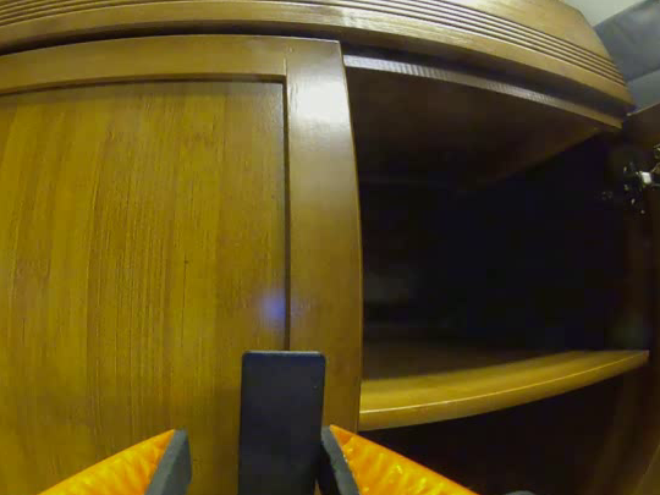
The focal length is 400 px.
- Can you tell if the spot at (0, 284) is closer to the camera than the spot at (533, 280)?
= yes
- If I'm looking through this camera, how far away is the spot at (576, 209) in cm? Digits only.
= 34.2
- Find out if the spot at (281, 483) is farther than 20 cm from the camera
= no
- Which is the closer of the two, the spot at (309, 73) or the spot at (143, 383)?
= spot at (143, 383)
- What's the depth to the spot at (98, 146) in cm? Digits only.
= 16.1
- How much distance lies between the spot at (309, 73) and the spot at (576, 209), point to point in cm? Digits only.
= 31.0
